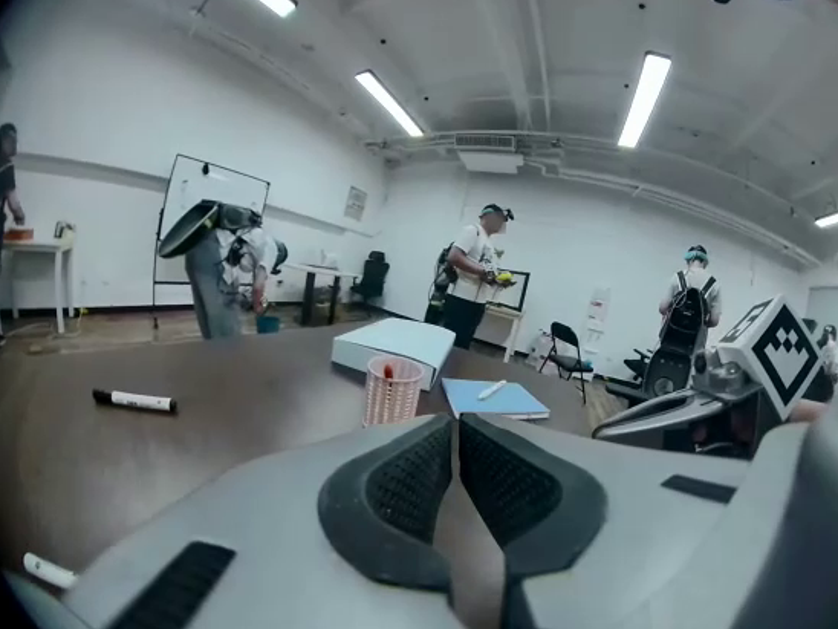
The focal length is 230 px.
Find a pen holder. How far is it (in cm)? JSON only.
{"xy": [393, 392], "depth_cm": 29.7}
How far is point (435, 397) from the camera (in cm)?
45.3
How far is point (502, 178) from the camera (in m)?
3.586
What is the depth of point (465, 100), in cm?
255.7
